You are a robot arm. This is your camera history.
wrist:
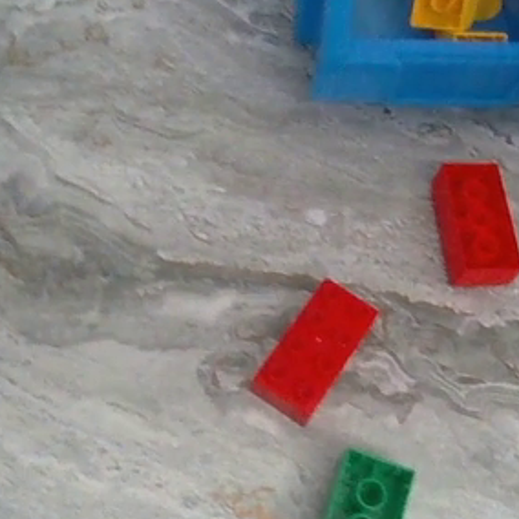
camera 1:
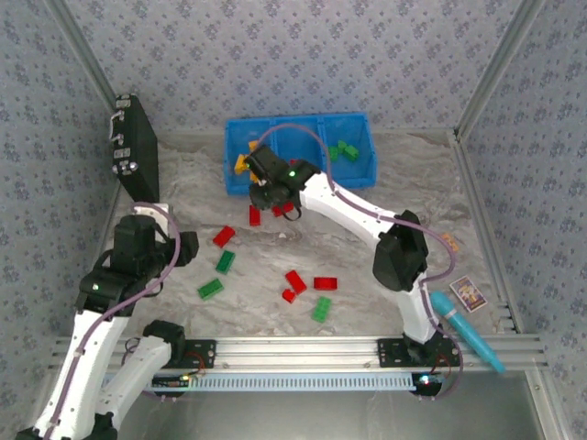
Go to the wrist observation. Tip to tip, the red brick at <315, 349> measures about 6.6 centimeters.
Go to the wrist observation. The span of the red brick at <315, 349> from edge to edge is 3.2 centimeters.
